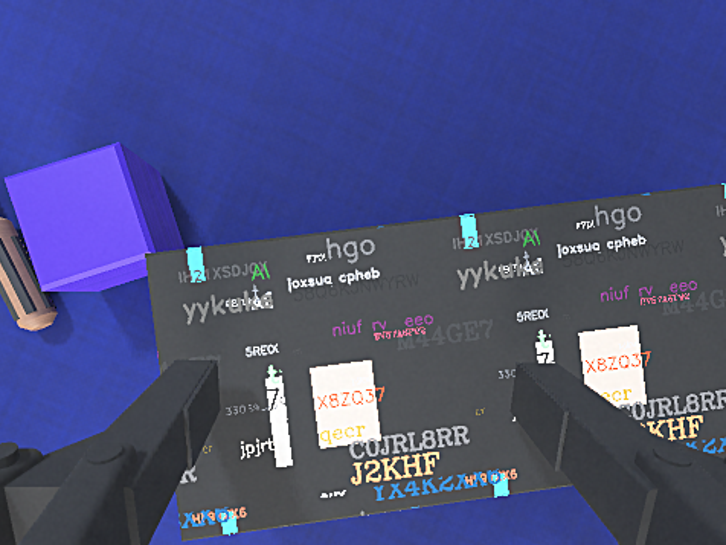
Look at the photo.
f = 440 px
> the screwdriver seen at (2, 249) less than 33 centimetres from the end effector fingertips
yep
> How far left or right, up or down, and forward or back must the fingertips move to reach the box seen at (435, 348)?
1.9 centimetres to the right, 0.4 centimetres up, 1.3 centimetres forward
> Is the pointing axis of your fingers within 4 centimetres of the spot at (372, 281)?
yep
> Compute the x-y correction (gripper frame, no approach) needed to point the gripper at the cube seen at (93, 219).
8.2 centimetres to the left, 3.6 centimetres up
